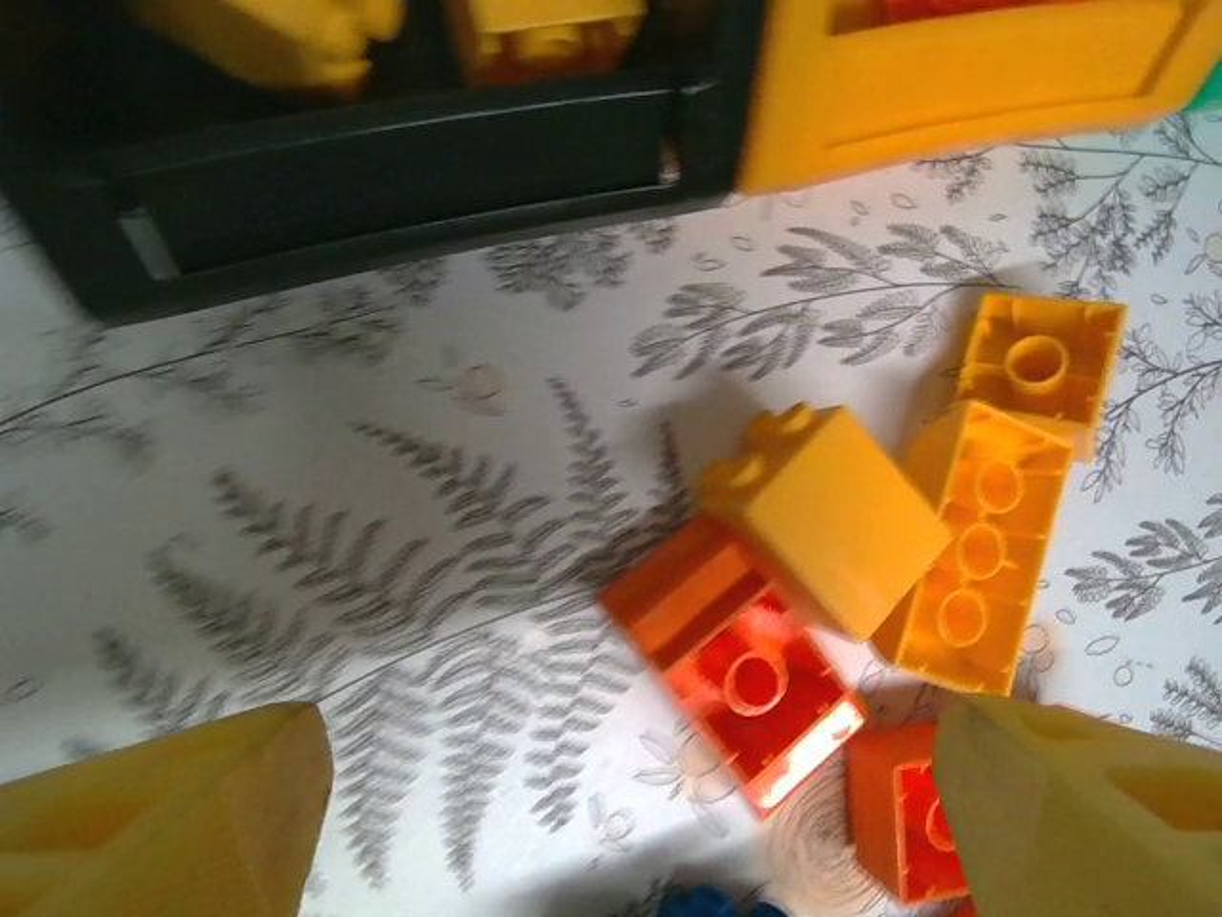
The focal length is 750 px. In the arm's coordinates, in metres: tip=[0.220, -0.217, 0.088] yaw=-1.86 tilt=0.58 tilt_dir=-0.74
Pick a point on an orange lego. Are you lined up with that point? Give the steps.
Orange lego: at (837, 526)
Going straight down, the gripper lands at: (536, 635)
Gap right in the picture ≈ 0.056 m
Gap up in the picture ≈ 0.024 m
Picture right, in the arm's axes = (cos(yaw), sin(yaw)) = (cos(-1.86), sin(-1.86)) = (-0.285, -0.958)
Picture up, in the arm's axes = (-sin(yaw), cos(yaw)) = (0.958, -0.285)
Move = gap right · picture right + gap up · picture up = 0.056 · (-0.285, -0.958) + 0.024 · (0.958, -0.285) = (0.007, -0.060) m
Goal = tip + move = (0.220, -0.217) + (0.007, -0.060) = (0.227, -0.277) m
Distance to move = √(0.007² + (-0.060)²) = 0.060 m
Lined up (within 0.02 m)? 0.060 ≥ 0.02, so no
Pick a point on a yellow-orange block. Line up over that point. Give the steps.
Yellow-orange block: at (990, 469)
Going straight down, the gripper lands at: (536, 635)
Gap right in the picture ≈ 0.103 m
Gap up in the picture ≈ 0.036 m
Picture right, in the arm's axes = (cos(yaw), sin(yaw)) = (cos(-1.86), sin(-1.86)) = (-0.285, -0.958)
Picture up, in the arm's axes = (-sin(yaw), cos(yaw)) = (0.958, -0.285)
Move = gap right · picture right + gap up · picture up = 0.103 · (-0.285, -0.958) + 0.036 · (0.958, -0.285) = (0.005, -0.109) m
Goal = tip + move = (0.220, -0.217) + (0.005, -0.109) = (0.225, -0.326) m
Distance to move = √(0.005² + (-0.109)²) = 0.109 m
Already lined up (within 0.02 m)? 0.109 ≥ 0.02, so no
